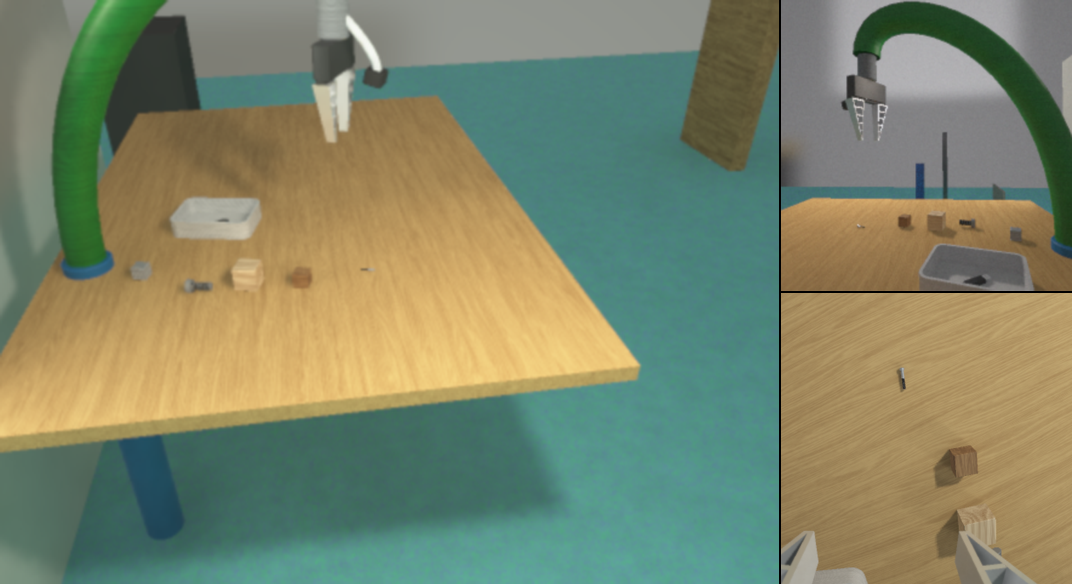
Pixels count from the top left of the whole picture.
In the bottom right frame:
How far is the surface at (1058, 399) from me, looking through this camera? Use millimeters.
356 mm

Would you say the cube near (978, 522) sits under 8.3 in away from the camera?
no

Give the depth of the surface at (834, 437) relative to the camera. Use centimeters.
33.0 cm

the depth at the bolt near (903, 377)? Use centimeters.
31.8 cm

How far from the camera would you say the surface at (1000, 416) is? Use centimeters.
35.0 cm

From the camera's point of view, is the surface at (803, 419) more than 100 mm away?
yes

